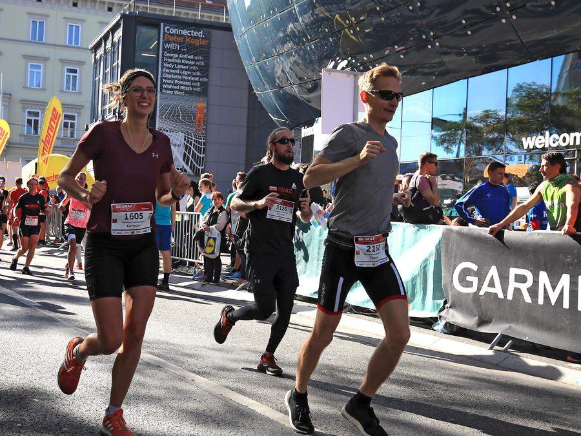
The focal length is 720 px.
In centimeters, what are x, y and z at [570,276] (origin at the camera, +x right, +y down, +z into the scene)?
(250, 52, 650)

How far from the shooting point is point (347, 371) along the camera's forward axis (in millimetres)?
5938

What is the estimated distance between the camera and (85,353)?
3.95 meters

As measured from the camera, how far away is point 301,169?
9.64 metres

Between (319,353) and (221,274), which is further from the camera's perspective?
(221,274)

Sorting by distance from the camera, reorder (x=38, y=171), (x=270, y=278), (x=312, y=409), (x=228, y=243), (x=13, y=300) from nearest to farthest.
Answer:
(x=312, y=409) → (x=270, y=278) → (x=13, y=300) → (x=228, y=243) → (x=38, y=171)

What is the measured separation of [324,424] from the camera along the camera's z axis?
4266 millimetres

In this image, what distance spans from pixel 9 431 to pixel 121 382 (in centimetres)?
66

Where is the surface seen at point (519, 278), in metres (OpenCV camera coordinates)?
(2.20, 0.58, 7.01)

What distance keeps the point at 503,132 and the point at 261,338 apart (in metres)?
12.6

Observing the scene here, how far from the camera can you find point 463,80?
19.6m

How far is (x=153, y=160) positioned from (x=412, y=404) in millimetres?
2424

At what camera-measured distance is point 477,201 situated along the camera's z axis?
926 centimetres

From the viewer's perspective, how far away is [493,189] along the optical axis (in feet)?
30.4

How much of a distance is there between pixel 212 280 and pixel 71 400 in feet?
25.4

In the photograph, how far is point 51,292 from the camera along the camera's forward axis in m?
9.89

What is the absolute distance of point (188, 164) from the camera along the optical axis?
40.9m

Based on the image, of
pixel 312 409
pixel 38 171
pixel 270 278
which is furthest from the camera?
pixel 38 171

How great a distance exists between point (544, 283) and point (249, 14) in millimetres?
21536

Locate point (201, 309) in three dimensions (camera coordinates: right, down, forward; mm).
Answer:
(-1145, 1174, 9333)

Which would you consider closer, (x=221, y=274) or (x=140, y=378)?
(x=140, y=378)

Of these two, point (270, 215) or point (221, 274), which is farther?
point (221, 274)

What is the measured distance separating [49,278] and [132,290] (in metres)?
8.85
